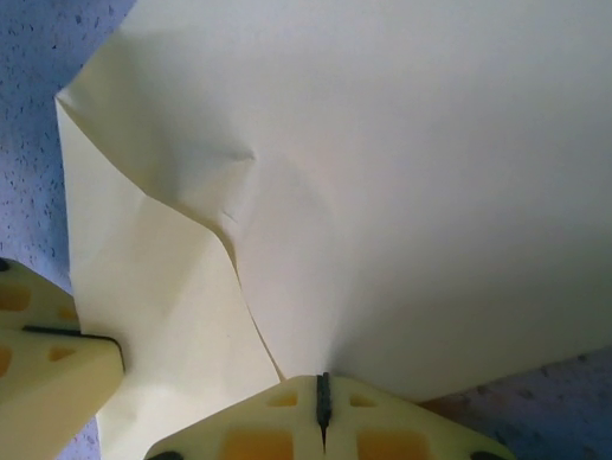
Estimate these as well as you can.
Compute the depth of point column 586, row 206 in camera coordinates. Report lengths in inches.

2.5 inches

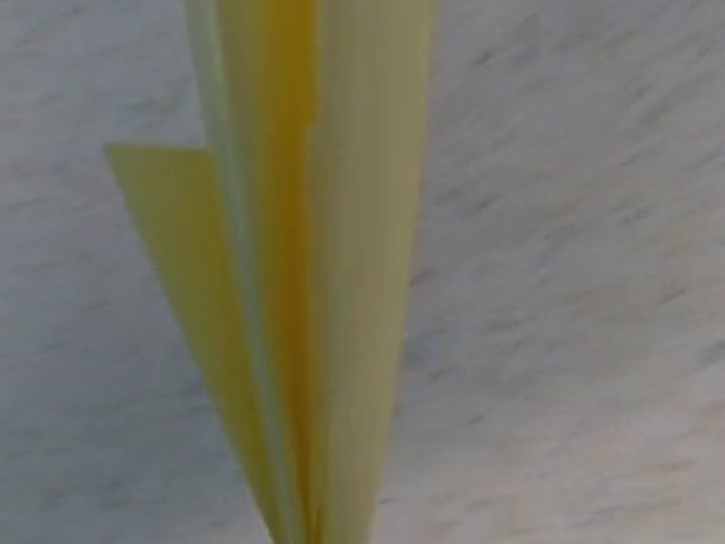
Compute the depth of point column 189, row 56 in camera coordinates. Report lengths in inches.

11.3 inches

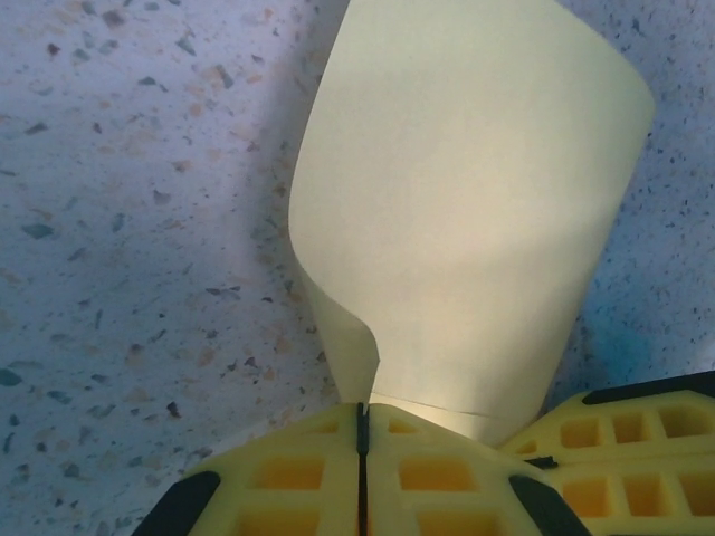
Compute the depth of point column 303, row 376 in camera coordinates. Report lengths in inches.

3.9 inches

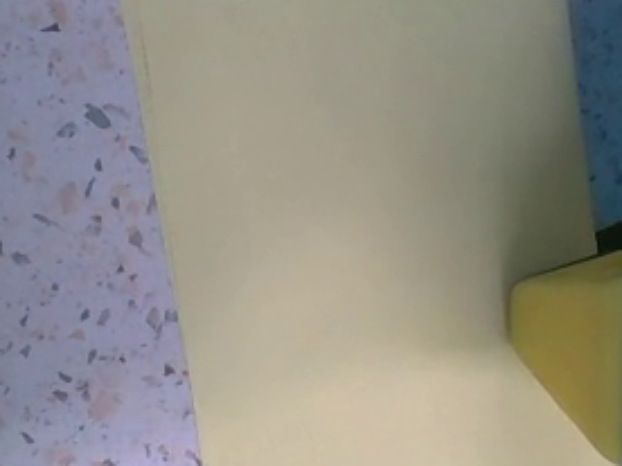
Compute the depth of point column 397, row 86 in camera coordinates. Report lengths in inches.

7.3 inches

